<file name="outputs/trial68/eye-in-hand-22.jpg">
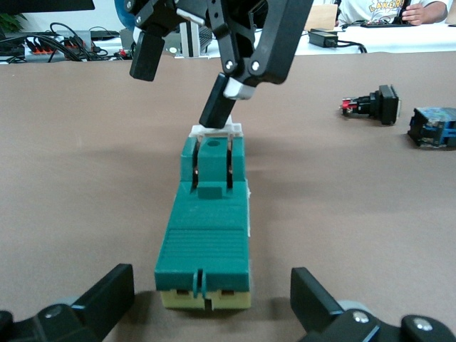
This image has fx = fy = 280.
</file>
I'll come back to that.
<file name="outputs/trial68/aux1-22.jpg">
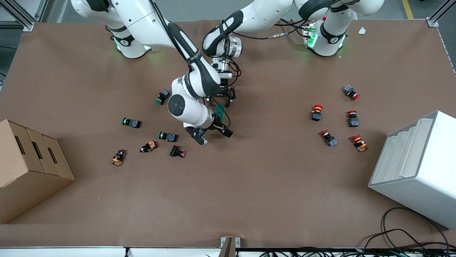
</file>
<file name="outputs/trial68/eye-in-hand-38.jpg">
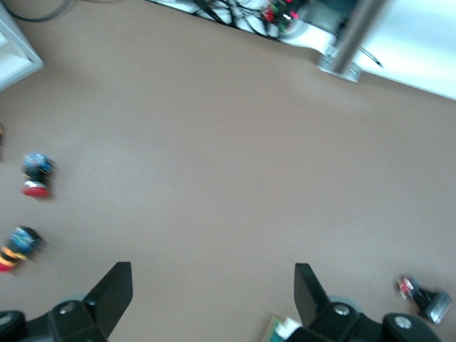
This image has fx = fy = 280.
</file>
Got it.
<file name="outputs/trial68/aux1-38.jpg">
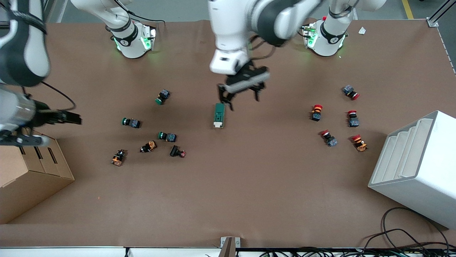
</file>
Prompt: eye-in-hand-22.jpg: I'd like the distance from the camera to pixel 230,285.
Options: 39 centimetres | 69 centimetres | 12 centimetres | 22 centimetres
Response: 12 centimetres

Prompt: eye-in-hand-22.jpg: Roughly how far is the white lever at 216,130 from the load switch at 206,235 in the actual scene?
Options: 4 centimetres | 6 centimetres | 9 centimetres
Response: 9 centimetres

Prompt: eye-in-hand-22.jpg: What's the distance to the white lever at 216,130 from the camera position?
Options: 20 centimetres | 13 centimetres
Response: 20 centimetres

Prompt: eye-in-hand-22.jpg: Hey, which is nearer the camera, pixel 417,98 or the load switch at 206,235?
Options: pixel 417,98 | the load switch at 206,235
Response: the load switch at 206,235

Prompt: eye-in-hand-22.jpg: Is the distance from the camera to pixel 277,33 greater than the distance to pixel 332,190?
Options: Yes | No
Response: No

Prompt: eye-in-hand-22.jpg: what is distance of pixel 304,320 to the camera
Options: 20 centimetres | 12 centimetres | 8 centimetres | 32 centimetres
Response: 12 centimetres

